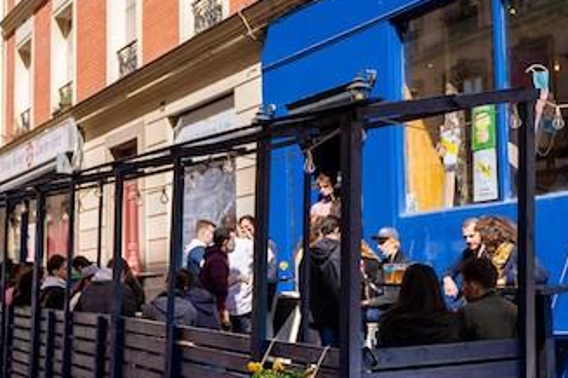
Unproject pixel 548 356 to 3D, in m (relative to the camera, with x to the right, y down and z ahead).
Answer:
(1.89, 1.20, 7.30)

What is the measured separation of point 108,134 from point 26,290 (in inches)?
286

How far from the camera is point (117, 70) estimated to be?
17.5 meters

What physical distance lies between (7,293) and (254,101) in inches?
154

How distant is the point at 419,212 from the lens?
9.69 metres

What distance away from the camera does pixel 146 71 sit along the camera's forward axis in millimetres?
15740

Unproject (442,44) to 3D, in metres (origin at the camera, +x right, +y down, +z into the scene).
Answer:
(1.51, -1.38, 9.65)

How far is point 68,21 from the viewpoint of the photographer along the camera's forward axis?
20.8 m

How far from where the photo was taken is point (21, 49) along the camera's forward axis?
2332 cm

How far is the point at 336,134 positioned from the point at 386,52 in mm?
4975

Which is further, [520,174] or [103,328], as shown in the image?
[103,328]

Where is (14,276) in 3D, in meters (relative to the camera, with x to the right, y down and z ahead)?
(-2.98, 0.97, 11.19)

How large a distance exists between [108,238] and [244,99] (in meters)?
3.14

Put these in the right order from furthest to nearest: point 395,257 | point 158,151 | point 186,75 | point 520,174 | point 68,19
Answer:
point 68,19 → point 186,75 → point 395,257 → point 158,151 → point 520,174

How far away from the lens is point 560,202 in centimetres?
796

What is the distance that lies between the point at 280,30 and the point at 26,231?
383 cm

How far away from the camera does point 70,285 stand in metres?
9.18

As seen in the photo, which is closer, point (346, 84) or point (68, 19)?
point (346, 84)

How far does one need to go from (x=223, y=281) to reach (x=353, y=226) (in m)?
4.49

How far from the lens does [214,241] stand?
31.1 ft

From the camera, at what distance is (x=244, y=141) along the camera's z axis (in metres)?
6.05

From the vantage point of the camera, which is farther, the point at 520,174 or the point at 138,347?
the point at 138,347

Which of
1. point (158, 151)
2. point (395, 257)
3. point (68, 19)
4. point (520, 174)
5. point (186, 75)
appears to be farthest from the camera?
point (68, 19)
